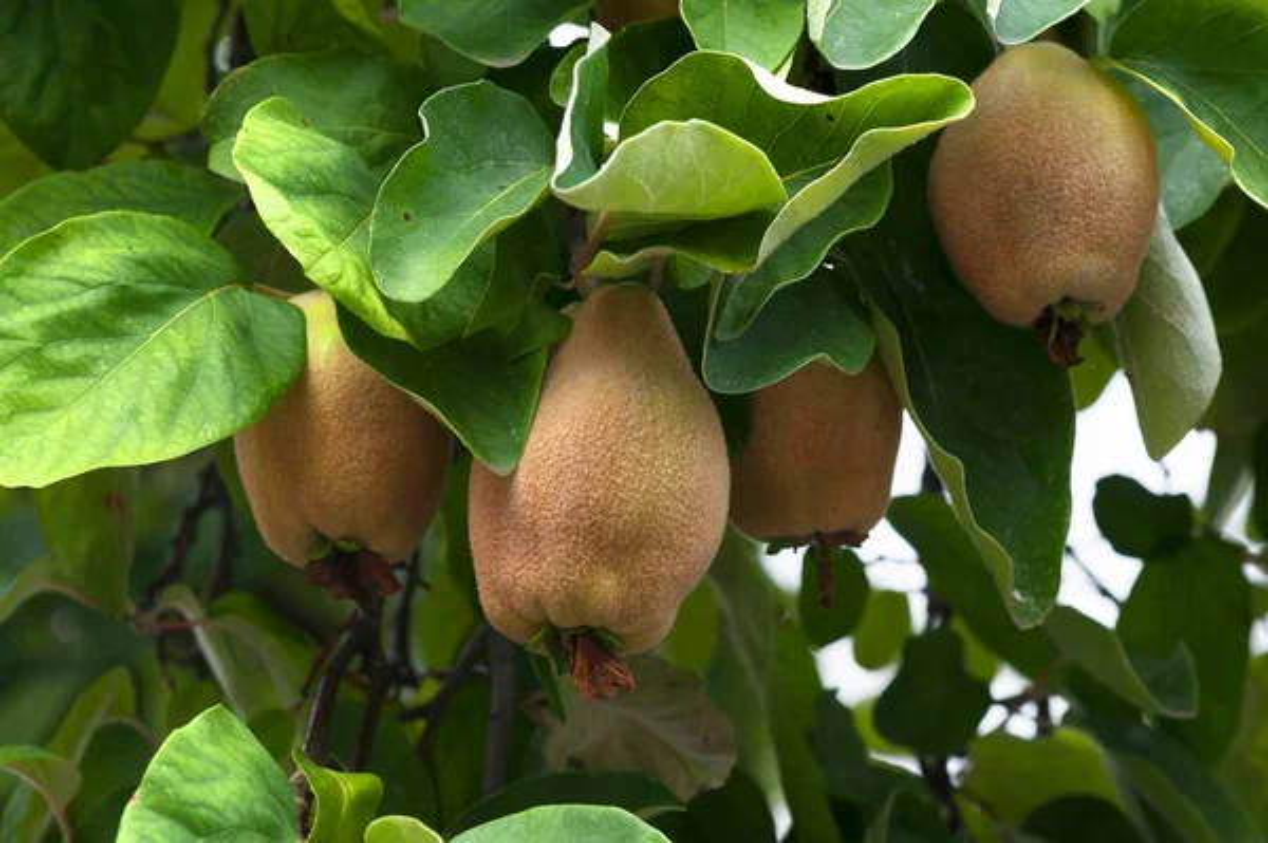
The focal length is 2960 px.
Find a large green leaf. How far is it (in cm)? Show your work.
Location: (971, 398)
Opposite edges: (894, 165), (1055, 596)
Span in pixels = √((1055 − 894)² + (596 − 165)²) = 460 px
Actual span ≈ 9.0 cm
Distance from the camera = focal length × actual span ÷ span in pixels = 2960 × 9.0 ÷ 460 = 57.9 cm
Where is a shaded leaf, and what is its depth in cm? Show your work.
Location: (933, 696)
Opposite edges: (922, 753), (945, 628)
Span in pixels = √((945 − 922)² + (753 − 628)²) = 127 px
Actual span ≈ 3.4 cm
Distance from the camera = focal length × actual span ÷ span in pixels = 2960 × 3.4 ÷ 127 = 79.2 cm
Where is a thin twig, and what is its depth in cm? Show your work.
Location: (499, 710)
Opposite edges: (491, 793), (501, 634)
Span in pixels = √((501 − 491)² + (793 − 634)²) = 159 px
Actual span ≈ 3.6 cm
Distance from the camera = focal length × actual span ÷ span in pixels = 2960 × 3.6 ÷ 159 = 67.0 cm
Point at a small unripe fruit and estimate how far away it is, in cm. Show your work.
Location: (605, 486)
Opposite edges: (584, 694), (651, 292)
Span in pixels = √((651 − 584)² + (694 − 292)²) = 408 px
Actual span ≈ 7.2 cm
Distance from the camera = focal length × actual span ÷ span in pixels = 2960 × 7.2 ÷ 408 = 52.2 cm
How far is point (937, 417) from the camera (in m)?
0.580
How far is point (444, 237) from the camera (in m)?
0.512
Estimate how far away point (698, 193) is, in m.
0.506
